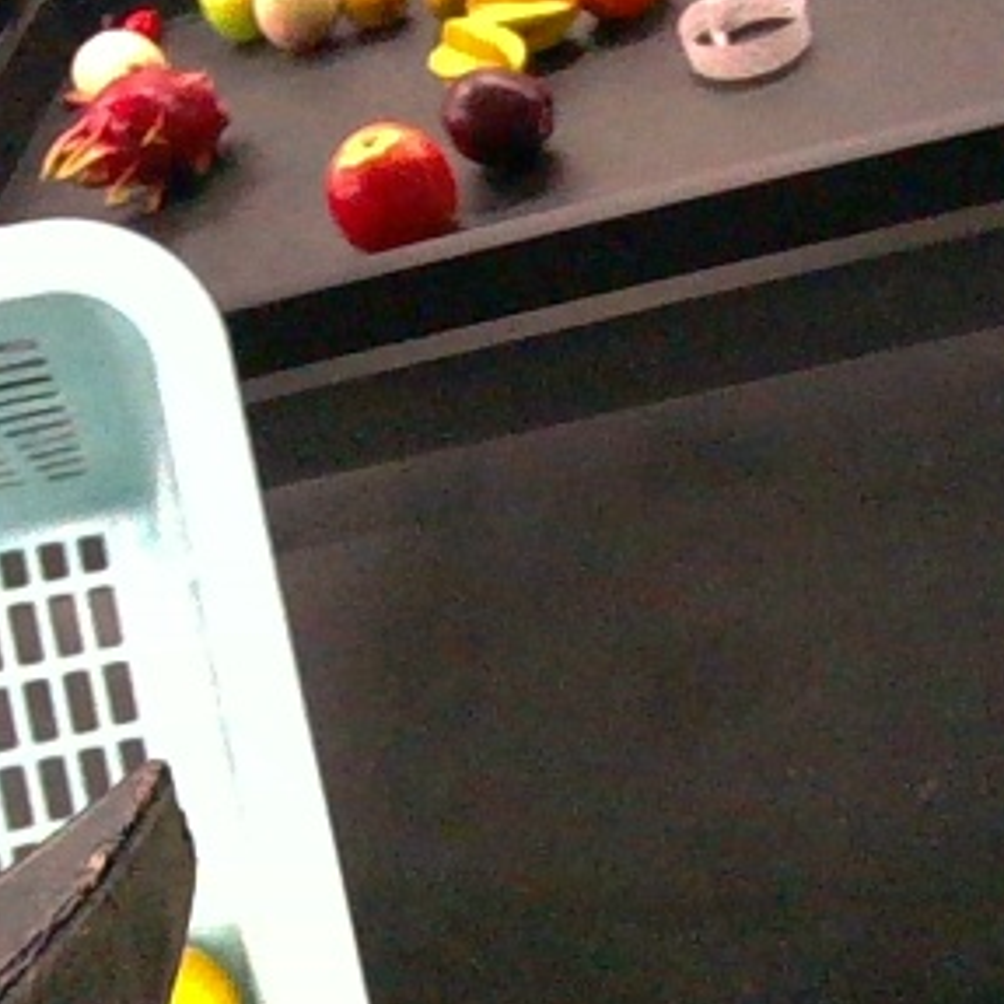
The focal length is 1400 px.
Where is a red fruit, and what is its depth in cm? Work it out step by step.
Pixel: (393, 194)
Edges: (331, 201), (448, 166)
Size in the image = sqrt((448 - 331)^2 + (201 - 166)^2) = 122 px
Real size ≈ 8.9 cm
Distance = focal length * real size / size in the image = 1400 * 8.9 / 122 = 102.1 cm
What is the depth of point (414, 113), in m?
1.17
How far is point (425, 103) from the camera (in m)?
1.18
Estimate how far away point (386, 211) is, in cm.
100.6
